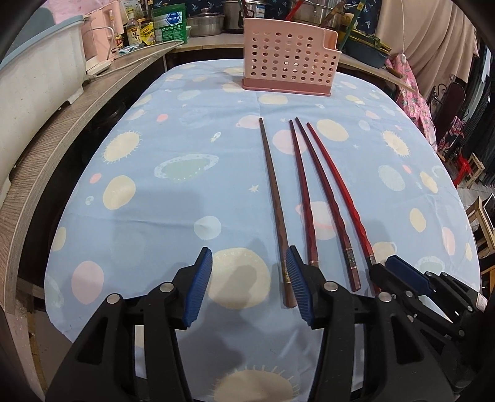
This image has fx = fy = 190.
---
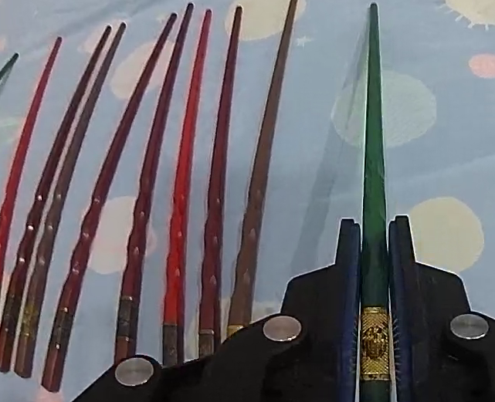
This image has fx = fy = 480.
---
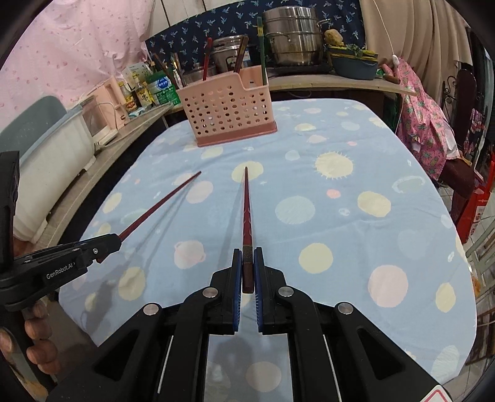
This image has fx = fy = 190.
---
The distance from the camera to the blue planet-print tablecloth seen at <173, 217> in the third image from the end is 17.2 centimeters.
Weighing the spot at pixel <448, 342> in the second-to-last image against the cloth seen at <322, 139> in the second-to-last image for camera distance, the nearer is the spot at pixel <448, 342> in the second-to-last image.
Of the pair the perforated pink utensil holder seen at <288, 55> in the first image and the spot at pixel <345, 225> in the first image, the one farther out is the perforated pink utensil holder seen at <288, 55> in the first image.
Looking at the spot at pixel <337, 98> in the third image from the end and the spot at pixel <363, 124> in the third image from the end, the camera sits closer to the spot at pixel <363, 124> in the third image from the end.
